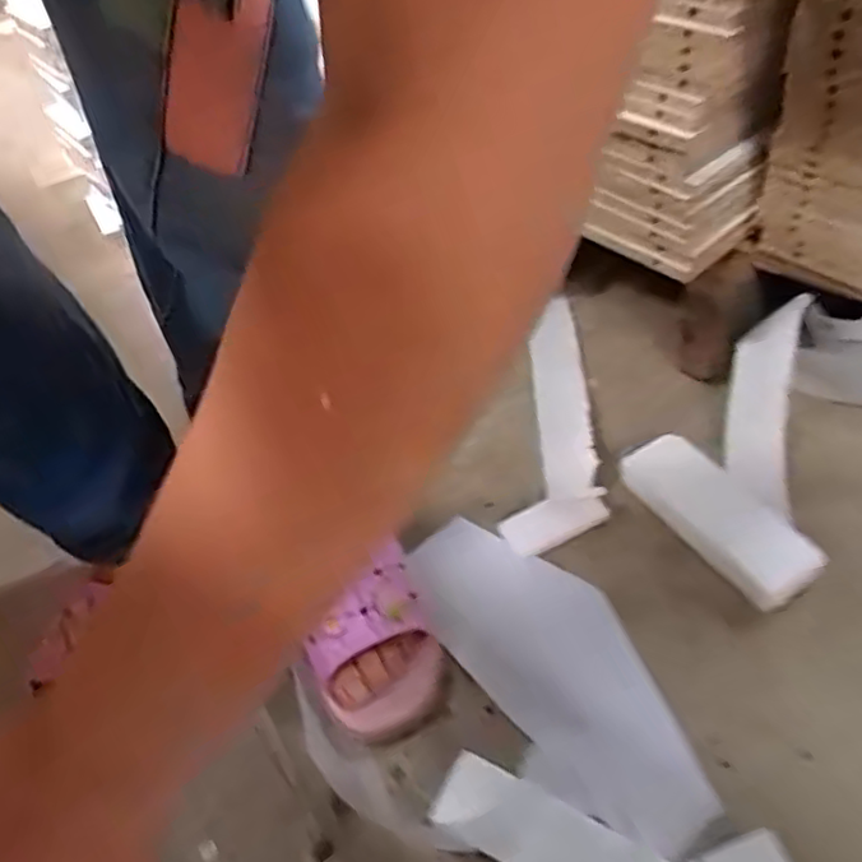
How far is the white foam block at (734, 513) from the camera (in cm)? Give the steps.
Edges: (638, 449), (802, 590)
Real size ~ 18.4 cm
Apparent size = sqrt((802 - 638)**2 + (590 - 449)**2) = 216 px
Focal length ~ 750 px
Distance from the camera = focal length * real size / apparent size = 750 * 18.4 / 216 = 63.9 cm
